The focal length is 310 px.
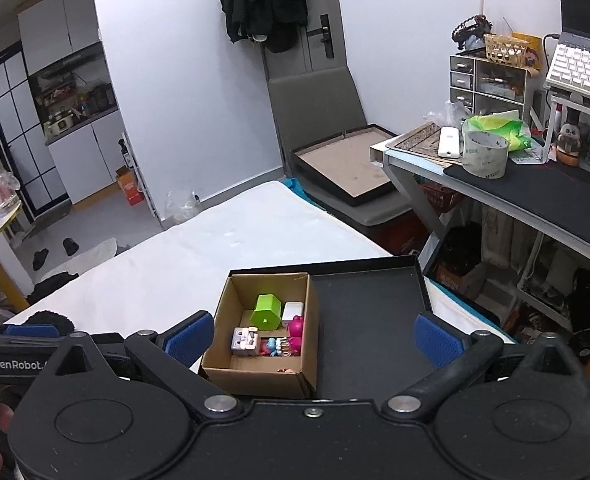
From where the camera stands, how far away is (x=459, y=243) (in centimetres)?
92.0

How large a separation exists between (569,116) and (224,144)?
175.7 centimetres

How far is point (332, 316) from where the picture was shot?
1.903ft

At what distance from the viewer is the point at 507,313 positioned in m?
0.795

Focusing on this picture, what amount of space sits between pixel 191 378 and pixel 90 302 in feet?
2.904

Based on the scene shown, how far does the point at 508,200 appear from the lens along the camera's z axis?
0.404 meters

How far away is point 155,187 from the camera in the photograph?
1726mm

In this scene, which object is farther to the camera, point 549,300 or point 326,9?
point 326,9

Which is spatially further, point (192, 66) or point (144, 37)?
point (192, 66)

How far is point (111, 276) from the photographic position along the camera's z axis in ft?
2.670

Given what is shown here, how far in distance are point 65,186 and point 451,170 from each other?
10.154ft

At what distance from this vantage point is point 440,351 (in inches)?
3.88

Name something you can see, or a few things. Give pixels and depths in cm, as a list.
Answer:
- box (258, 375): 40.8 cm
- grey desk (514, 196): 40.8 cm
- tape roll (485, 154): 43.5 cm

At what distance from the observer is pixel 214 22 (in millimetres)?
1423

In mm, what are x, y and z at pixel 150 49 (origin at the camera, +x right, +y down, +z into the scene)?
(-801, -1022, 1335)

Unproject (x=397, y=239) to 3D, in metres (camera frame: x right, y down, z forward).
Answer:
(0.331, -0.003, 0.976)

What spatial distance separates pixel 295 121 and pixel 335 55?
0.426 metres

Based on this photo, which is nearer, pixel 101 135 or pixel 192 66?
pixel 192 66
